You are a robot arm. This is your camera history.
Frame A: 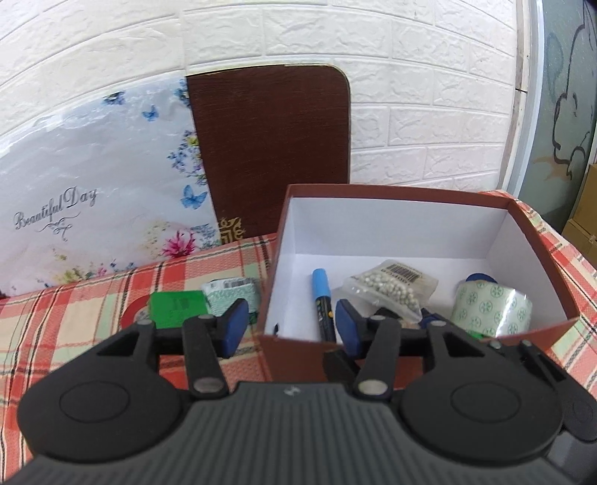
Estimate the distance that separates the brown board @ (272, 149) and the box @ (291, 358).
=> around 25.7 centimeters
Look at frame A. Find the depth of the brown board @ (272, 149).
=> around 34.2 centimeters
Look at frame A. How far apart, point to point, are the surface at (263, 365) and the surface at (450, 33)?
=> around 55.8 centimeters
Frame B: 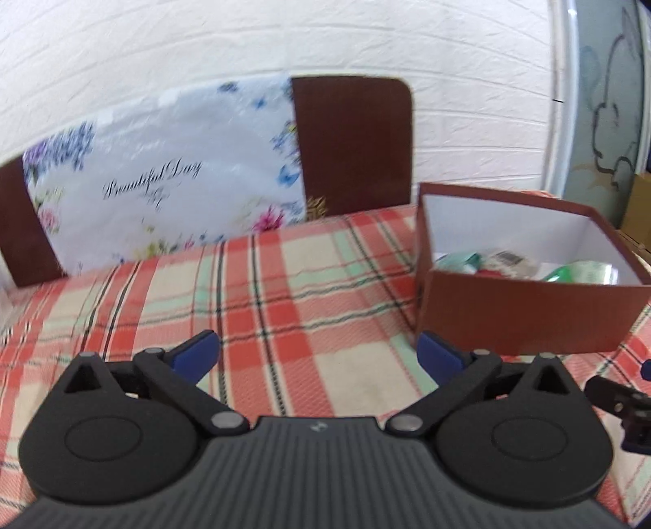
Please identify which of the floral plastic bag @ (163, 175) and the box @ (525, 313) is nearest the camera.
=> the box
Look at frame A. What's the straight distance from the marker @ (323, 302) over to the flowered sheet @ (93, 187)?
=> around 31.4 centimeters
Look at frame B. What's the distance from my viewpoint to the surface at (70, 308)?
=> around 33.6 centimeters
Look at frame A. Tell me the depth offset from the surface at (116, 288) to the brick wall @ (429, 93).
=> around 5.4 centimeters
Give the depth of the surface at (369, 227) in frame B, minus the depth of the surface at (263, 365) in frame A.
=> 21.2 centimeters
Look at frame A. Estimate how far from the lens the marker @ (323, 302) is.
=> around 28.0 centimeters
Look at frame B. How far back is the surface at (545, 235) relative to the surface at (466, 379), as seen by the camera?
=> around 25.7 centimeters
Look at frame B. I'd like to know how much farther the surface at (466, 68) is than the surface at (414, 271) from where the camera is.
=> around 7.3 centimeters
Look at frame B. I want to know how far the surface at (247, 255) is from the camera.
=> around 41.6 centimeters
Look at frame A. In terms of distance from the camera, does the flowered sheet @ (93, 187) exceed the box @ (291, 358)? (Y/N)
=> Y
